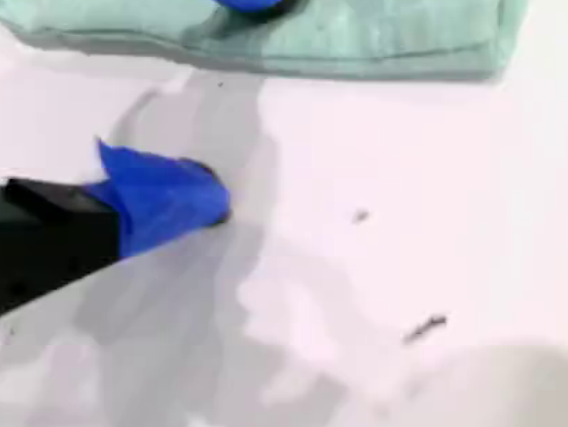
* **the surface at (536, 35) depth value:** 0.118 metres.
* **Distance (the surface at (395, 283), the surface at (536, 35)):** 0.060 metres.
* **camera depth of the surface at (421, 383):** 0.114 metres.
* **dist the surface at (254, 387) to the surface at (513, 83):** 0.085 metres.
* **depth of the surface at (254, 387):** 0.126 metres.
